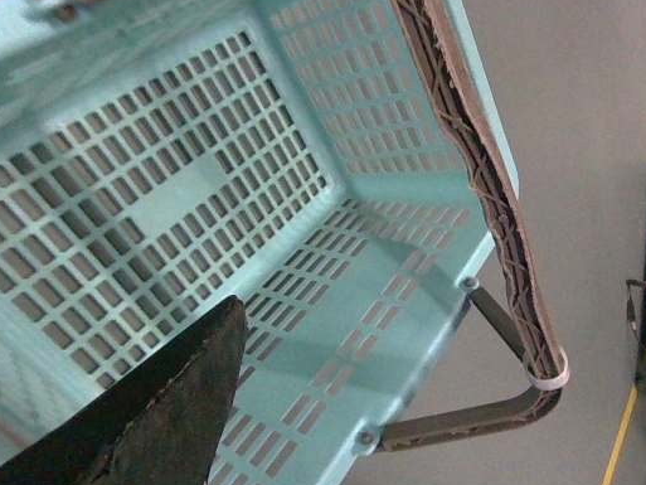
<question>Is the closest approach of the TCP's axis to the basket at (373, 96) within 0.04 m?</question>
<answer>no</answer>
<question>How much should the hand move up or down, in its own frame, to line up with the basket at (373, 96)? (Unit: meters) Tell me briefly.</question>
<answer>Shift 0.067 m down.</answer>
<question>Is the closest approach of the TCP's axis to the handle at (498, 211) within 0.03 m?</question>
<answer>no</answer>
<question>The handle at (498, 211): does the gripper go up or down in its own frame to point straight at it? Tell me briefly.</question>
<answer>It's down in the gripper's frame.</answer>
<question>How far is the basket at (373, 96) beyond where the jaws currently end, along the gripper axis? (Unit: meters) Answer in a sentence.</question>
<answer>The gripper's remaining advance to be level with the basket at (373, 96) is 0.369 m.</answer>
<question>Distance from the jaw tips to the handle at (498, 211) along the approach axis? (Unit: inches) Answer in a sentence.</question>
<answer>Projected onto the approach axis, the distance from the fingertips to the handle at (498, 211) comes to 4.1 in.</answer>
